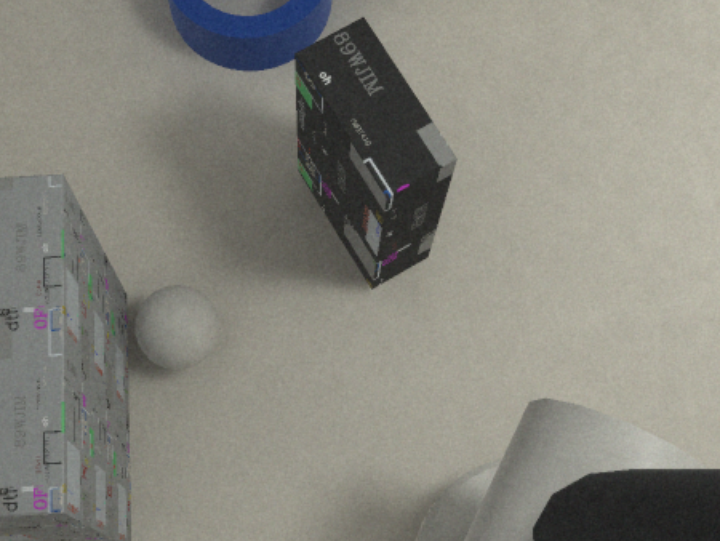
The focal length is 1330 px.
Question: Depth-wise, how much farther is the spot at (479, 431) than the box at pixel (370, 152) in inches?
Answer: 5.5

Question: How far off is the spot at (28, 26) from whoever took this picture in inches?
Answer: 33.1

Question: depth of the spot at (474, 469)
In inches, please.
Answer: 29.2

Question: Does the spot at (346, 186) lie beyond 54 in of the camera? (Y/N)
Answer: N

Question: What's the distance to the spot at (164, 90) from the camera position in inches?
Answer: 32.7

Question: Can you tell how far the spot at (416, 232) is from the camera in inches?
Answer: 28.9

